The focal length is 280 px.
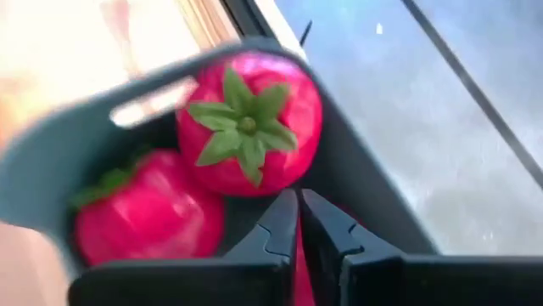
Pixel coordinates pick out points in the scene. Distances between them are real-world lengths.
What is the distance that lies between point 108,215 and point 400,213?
134 mm

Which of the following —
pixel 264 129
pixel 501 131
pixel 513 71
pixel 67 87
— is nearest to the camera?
pixel 264 129

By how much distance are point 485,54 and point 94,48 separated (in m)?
1.980

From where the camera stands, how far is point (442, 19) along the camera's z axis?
1602 mm

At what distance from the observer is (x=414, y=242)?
0.427ft

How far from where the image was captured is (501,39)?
5.360ft

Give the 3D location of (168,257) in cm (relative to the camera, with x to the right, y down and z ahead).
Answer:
(-4.7, 4.5, 11.9)

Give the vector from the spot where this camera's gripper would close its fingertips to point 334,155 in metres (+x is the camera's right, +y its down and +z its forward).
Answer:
(0.022, -0.017, 0.046)

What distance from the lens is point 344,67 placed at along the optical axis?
1.380 m

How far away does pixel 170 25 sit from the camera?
0.228m

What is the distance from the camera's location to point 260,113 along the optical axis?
0.110 metres

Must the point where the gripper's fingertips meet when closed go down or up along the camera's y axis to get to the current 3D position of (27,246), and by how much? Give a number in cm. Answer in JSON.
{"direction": "down", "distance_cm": 3.7}

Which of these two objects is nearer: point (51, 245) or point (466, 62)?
point (51, 245)

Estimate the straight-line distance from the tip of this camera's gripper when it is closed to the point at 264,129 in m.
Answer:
0.032

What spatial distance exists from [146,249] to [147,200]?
0.068ft

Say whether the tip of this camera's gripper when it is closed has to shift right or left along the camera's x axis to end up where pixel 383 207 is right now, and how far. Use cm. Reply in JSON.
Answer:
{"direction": "right", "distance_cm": 4.4}

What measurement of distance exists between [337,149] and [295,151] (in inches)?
1.89

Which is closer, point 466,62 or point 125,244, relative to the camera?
point 125,244

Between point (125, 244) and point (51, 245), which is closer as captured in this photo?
point (125, 244)

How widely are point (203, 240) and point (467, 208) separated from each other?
145.7 centimetres

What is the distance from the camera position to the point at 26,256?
0.530 feet

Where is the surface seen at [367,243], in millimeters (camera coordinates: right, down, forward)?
(21, 21, 64)

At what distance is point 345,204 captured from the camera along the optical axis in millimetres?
163

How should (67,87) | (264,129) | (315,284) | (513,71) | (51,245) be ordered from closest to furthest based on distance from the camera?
1. (315,284)
2. (264,129)
3. (51,245)
4. (67,87)
5. (513,71)

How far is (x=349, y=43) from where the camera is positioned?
1.432 m

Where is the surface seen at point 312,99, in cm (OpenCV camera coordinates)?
(1.6, -2.3, 11.9)

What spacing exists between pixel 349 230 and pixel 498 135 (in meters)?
1.752
